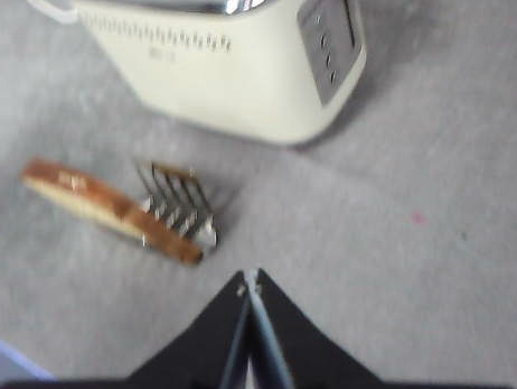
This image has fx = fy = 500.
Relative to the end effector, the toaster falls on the left.
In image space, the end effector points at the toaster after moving up.
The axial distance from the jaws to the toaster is 273mm.
